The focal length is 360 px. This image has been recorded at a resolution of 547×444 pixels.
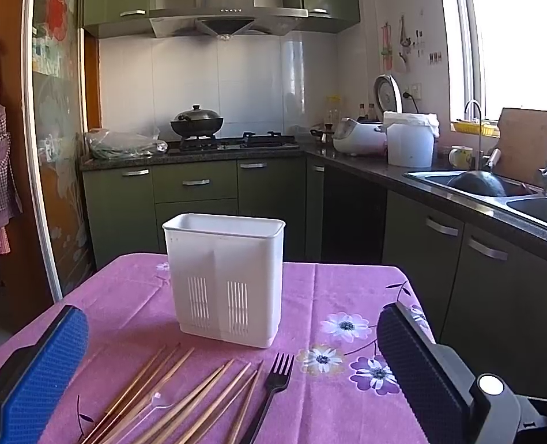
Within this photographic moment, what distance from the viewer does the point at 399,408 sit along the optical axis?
32.8 centimetres

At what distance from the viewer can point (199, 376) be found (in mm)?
384

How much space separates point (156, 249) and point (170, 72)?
1.203 m

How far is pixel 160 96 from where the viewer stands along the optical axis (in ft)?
7.283

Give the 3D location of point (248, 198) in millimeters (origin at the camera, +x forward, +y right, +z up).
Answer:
(2011, -140, 134)

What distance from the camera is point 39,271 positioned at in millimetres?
1295

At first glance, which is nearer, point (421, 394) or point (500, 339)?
point (421, 394)

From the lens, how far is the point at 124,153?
1868 millimetres

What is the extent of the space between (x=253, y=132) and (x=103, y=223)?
1203 mm

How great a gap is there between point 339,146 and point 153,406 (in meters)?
1.567

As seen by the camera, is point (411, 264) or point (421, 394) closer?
point (421, 394)

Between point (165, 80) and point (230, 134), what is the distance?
58.7 centimetres

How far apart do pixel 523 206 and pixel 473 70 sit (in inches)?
38.64

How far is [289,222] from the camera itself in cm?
211.3

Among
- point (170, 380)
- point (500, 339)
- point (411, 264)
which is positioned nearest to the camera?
point (170, 380)

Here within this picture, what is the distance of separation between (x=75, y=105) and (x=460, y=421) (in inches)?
84.64

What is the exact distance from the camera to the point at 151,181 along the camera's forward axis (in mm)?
1851

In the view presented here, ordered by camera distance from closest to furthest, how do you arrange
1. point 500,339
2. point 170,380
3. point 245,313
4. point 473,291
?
point 170,380, point 245,313, point 500,339, point 473,291

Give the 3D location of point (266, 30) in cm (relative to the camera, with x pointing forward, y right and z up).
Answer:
(216.5, -1.5, 129.8)

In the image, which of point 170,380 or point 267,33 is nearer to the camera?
point 170,380

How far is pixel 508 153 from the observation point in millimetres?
1136

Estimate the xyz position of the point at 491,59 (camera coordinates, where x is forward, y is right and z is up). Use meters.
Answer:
(1.321, 1.065, 0.746)

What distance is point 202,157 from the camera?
1.879 m
